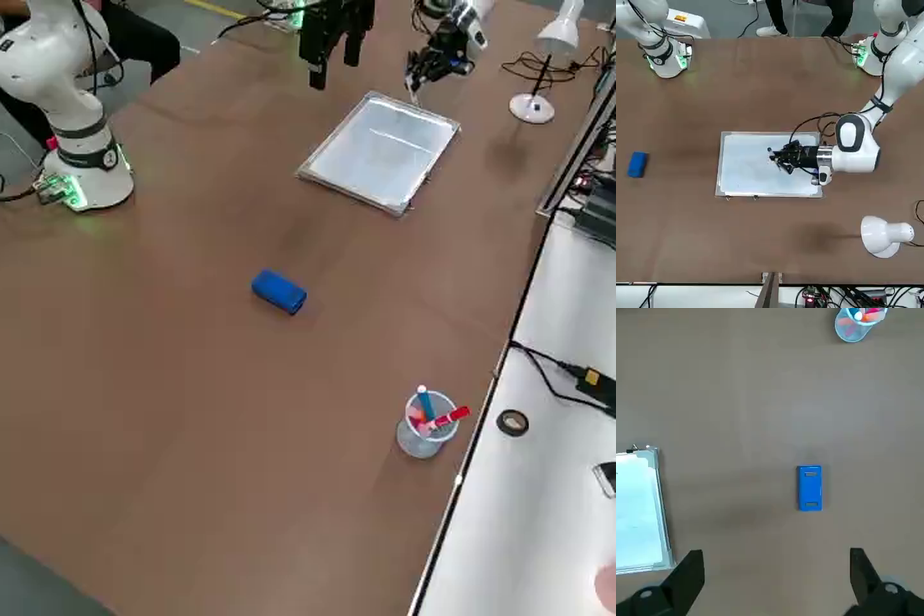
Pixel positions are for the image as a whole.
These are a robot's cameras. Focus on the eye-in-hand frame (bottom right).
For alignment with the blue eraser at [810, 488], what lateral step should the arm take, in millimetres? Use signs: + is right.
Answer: +50
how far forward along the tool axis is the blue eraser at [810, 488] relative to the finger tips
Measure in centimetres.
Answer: 43.1
